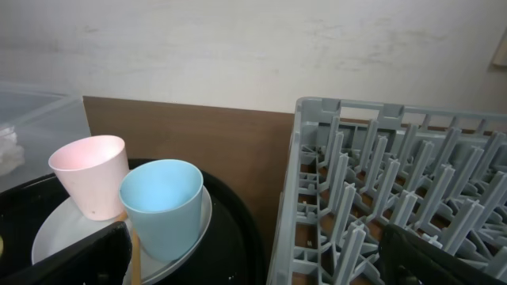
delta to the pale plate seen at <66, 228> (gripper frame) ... 8 inches left, then 6 inches down, then 6 inches forward
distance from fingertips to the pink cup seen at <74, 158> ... 12 inches
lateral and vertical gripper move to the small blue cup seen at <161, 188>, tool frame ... 4 inches left, then 4 inches down
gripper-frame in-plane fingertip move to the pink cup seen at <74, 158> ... 8 inches left, then 3 inches down
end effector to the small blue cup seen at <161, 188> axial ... 6 inches
